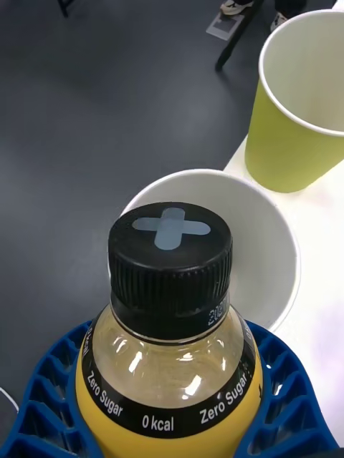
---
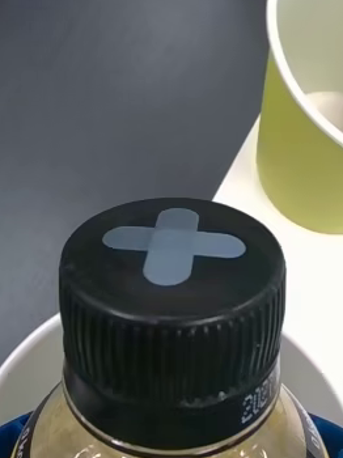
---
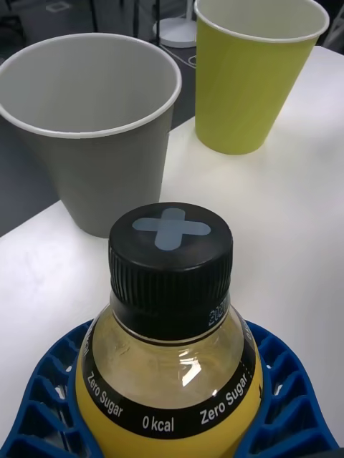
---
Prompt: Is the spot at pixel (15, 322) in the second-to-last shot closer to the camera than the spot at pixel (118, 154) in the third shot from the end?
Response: yes

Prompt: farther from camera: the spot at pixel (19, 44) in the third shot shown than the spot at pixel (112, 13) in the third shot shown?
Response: no

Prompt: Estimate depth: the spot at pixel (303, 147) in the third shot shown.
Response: 0.61 m

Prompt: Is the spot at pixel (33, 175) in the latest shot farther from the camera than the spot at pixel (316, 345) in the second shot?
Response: yes

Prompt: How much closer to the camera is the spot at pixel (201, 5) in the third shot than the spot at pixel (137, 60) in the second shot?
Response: 0.94 m

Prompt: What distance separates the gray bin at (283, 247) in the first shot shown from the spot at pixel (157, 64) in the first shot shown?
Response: 1.63 m

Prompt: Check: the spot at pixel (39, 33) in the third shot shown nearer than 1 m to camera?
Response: no

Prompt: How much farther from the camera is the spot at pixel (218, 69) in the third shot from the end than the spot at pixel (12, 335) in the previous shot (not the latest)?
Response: 0.36 m

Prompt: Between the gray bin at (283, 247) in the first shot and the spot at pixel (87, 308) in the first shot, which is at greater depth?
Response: the spot at pixel (87, 308) in the first shot

